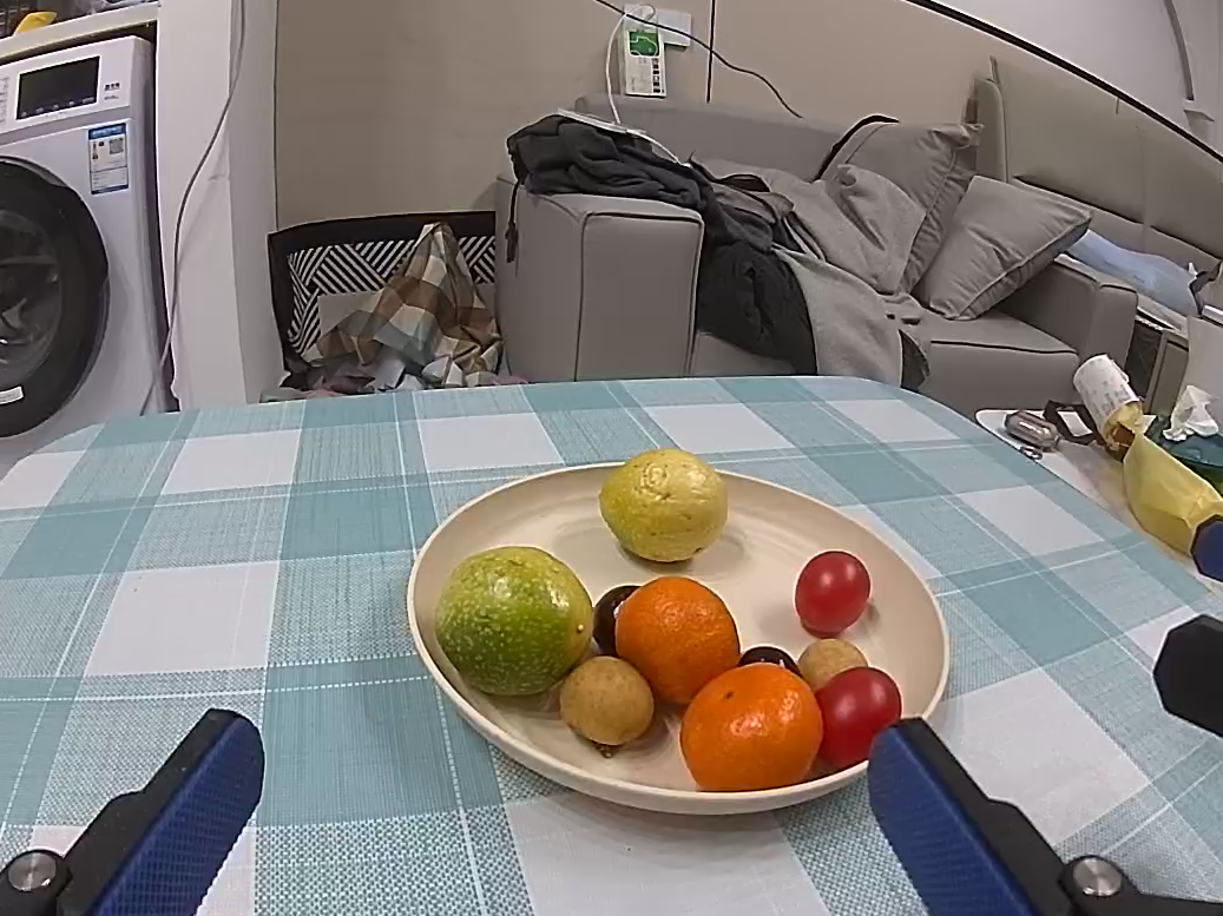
Would a ruler show the green fruit at pixel x=513, y=620 as wider than 0.88 inches? Yes or no?
yes
Would a ruler show the yellow fruit at pixel x=663, y=506 as wider than 0.99 inches? Yes or no?
yes
Find the distance between the cream plate and the camera.
Somewhere near 10.2 inches.
How far is the washing machine at pixel x=6, y=288 away from the cream plate at pixel x=908, y=612?
roughly 59.3 inches
Where along the depth axis is the yellow bag, counting from the camera?
Somewhere near 20.0 inches.
